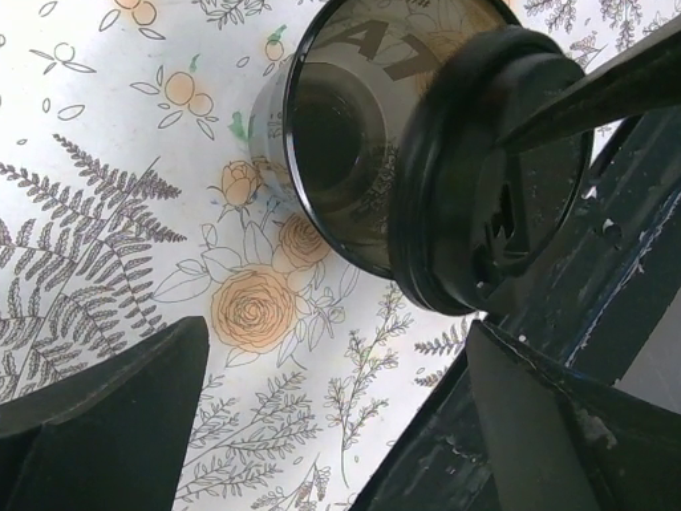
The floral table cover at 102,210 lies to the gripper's left.
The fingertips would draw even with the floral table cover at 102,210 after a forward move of 6.5 cm.
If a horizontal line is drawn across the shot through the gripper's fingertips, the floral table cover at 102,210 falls above it.
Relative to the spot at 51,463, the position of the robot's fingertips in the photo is higher.
